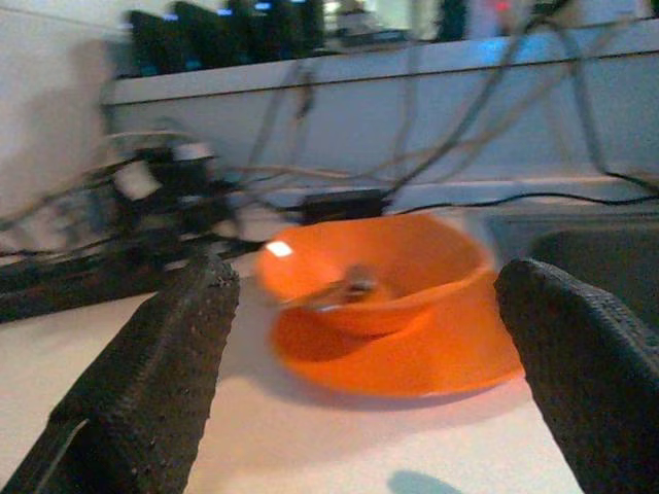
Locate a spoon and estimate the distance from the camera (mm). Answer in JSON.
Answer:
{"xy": [332, 291], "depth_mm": 361}

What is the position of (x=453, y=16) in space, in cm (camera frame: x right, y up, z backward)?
(17.5, 33.9, -61.0)

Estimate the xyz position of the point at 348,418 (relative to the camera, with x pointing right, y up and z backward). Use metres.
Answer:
(0.009, -0.111, -0.268)

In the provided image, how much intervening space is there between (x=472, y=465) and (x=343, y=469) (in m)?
0.072

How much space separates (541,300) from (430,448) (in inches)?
7.54

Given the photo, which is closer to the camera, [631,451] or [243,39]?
[631,451]

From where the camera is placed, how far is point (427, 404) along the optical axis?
0.271 meters

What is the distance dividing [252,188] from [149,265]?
27.7 centimetres

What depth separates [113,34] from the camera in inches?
29.50

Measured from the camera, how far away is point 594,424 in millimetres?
68

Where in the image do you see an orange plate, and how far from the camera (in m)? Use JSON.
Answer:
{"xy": [412, 355], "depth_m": 0.308}

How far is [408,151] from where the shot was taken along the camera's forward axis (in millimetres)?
621

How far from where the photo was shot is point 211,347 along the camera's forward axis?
8.3 cm

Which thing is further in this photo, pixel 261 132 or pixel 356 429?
pixel 261 132

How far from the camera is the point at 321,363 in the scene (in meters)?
0.297

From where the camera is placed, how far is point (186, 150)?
63.4 cm

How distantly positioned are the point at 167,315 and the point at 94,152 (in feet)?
2.450

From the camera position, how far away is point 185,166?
61.6 centimetres

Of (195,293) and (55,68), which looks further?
(55,68)
